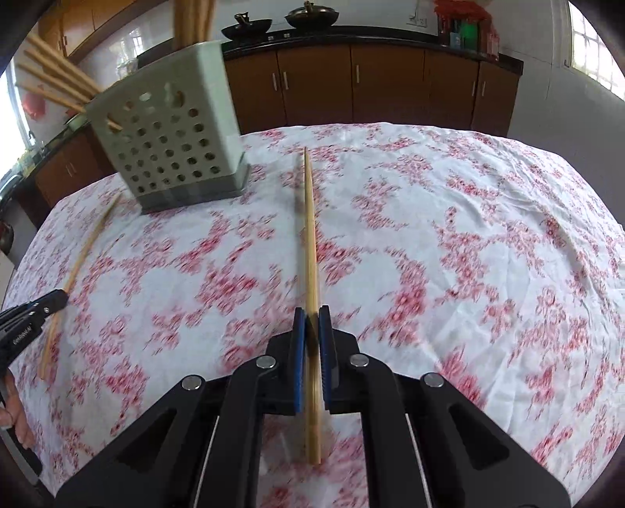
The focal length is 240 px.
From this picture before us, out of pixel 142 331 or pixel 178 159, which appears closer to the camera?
pixel 142 331

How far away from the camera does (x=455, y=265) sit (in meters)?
0.14

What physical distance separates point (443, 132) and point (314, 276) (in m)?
0.31

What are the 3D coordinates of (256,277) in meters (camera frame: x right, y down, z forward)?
(-0.035, 0.015, 0.150)

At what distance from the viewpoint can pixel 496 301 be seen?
0.392 feet

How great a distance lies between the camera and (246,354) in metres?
0.12

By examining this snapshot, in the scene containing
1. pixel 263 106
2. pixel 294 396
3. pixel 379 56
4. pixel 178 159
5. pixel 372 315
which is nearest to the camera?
pixel 294 396

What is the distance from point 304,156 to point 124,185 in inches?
10.96

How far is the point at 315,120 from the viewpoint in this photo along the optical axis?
1.20 meters

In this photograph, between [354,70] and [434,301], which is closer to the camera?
[434,301]

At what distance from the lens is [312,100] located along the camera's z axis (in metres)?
1.11

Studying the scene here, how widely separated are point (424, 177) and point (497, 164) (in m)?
0.14

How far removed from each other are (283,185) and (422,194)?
4.93 inches

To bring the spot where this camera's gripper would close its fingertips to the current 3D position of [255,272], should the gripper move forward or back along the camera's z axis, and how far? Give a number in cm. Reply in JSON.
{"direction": "forward", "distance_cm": 2.4}

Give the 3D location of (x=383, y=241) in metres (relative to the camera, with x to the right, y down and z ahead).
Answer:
(0.049, -0.009, 0.161)

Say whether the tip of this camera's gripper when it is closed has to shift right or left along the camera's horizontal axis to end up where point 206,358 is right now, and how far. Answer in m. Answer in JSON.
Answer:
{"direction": "left", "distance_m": 0.060}

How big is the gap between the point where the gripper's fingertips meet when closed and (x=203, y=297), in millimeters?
74

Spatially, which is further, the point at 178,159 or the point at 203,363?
the point at 178,159

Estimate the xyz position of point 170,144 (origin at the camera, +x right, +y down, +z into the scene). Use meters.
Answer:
(-0.118, -0.091, 0.162)

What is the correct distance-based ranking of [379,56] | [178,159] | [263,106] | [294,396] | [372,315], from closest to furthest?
[294,396]
[372,315]
[178,159]
[379,56]
[263,106]

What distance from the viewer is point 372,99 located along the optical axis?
109.4 centimetres

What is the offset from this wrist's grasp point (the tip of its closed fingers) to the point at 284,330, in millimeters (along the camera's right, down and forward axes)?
(-16, 5, -3)

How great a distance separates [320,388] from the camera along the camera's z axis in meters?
0.10

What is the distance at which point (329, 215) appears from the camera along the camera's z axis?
0.596ft

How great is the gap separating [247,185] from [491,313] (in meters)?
0.23

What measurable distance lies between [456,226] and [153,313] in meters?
0.23

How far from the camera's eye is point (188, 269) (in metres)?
0.16
